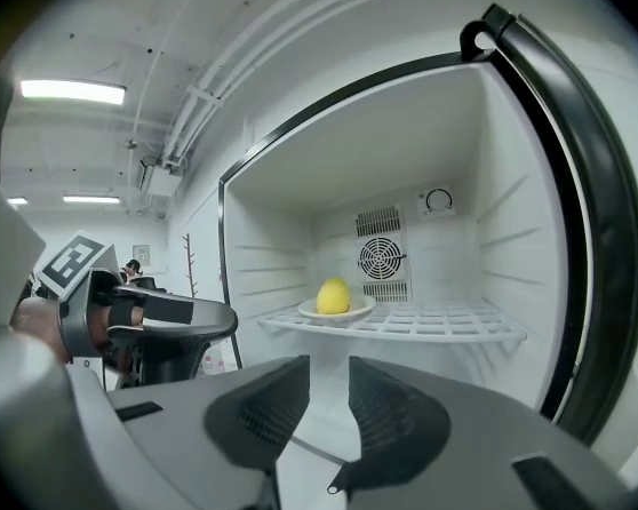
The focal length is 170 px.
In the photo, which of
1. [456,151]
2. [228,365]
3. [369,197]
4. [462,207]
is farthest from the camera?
[228,365]

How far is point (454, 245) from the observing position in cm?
24.9

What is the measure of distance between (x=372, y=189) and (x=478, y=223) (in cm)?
19.4

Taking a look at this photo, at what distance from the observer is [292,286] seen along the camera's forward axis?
0.364 metres

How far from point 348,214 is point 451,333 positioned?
0.295 meters

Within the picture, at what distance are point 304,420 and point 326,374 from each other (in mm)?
136

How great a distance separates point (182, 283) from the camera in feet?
7.944

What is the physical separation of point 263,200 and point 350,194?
0.560 feet

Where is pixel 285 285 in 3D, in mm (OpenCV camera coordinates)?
(-70, 62, 348)

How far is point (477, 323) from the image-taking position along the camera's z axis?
0.133 meters

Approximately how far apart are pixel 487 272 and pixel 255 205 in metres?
0.398

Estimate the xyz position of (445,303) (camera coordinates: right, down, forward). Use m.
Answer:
(0.223, 0.083, 0.254)

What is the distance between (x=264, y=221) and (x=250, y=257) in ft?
0.257

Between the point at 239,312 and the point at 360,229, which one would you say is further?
the point at 360,229

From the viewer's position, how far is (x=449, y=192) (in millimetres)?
250

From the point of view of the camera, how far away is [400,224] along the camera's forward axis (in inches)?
11.93

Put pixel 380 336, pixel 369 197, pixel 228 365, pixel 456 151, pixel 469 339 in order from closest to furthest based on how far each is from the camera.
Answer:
pixel 469 339, pixel 380 336, pixel 456 151, pixel 369 197, pixel 228 365

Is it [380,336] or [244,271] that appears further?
[244,271]

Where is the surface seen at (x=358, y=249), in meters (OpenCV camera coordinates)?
(0.081, -0.011, 0.351)

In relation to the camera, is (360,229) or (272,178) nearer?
(272,178)

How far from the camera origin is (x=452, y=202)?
0.818ft

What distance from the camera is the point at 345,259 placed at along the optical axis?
36.8 cm

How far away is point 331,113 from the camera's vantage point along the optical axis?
0.506 feet
